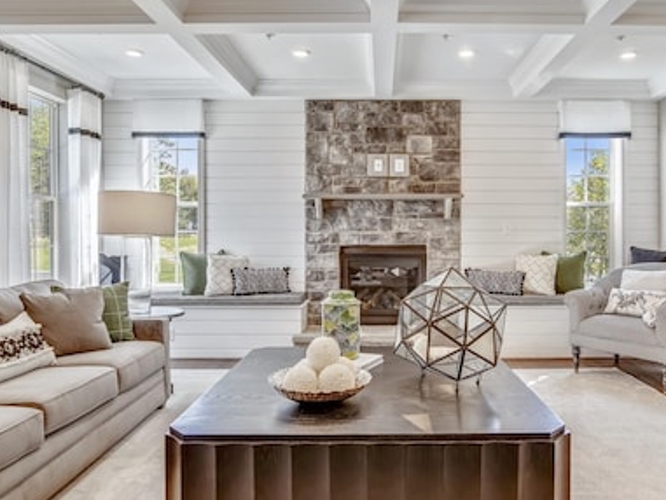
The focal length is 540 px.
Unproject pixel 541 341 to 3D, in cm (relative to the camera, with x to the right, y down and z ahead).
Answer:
(203, 89, 508)

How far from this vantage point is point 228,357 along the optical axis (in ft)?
17.4

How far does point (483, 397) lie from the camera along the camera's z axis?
2.16 meters

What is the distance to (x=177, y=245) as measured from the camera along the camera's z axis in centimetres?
594

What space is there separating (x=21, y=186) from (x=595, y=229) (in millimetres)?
5391

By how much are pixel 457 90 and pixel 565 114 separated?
47.1 inches

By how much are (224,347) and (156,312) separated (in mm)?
1047

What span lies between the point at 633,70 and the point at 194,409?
5.05 metres

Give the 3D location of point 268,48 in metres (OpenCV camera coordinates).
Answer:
(-0.52, -1.69, 4.58)

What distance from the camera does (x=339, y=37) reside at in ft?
13.8

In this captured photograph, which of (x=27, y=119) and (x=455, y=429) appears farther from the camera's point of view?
(x=27, y=119)

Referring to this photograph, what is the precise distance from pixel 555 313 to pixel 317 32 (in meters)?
3.39

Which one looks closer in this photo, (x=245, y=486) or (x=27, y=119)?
(x=245, y=486)

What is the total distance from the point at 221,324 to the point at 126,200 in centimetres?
163

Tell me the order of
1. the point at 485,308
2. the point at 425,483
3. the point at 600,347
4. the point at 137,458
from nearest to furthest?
the point at 425,483
the point at 485,308
the point at 137,458
the point at 600,347

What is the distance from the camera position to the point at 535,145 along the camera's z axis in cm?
560

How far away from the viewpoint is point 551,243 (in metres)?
5.59

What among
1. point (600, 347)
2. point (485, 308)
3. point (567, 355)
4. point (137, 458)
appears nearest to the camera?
point (485, 308)

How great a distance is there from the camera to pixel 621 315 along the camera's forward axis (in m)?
4.36

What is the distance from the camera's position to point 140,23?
3704 millimetres

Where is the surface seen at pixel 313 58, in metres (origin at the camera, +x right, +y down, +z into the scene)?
(-0.15, -1.68, 4.77)

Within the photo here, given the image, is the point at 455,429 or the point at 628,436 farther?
the point at 628,436

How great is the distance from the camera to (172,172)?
233 inches
